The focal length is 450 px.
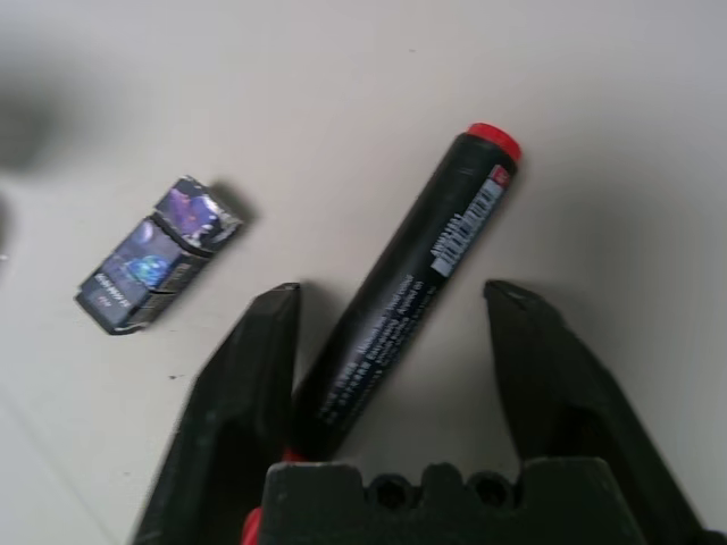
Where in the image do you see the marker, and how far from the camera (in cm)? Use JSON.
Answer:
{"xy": [409, 284], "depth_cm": 10.9}

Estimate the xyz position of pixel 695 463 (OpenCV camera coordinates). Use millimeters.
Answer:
(86, 49, 112)

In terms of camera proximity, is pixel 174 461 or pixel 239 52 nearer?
pixel 174 461

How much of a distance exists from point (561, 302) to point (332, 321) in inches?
2.43

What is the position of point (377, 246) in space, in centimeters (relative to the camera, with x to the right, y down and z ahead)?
(0.6, -0.7, 12.3)

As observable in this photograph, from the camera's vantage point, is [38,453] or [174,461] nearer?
[174,461]

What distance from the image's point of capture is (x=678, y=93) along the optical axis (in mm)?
114

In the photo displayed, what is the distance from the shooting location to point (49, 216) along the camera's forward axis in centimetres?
12.9

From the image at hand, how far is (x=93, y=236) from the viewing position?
127 millimetres

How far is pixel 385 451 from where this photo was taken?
0.398ft

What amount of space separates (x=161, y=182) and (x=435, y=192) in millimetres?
76

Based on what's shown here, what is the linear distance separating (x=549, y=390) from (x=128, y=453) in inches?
4.26

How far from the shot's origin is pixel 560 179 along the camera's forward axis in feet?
0.388

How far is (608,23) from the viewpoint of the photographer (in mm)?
116

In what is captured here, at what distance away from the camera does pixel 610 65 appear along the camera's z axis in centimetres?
11.6

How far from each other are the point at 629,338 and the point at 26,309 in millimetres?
167

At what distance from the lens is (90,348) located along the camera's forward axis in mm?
125
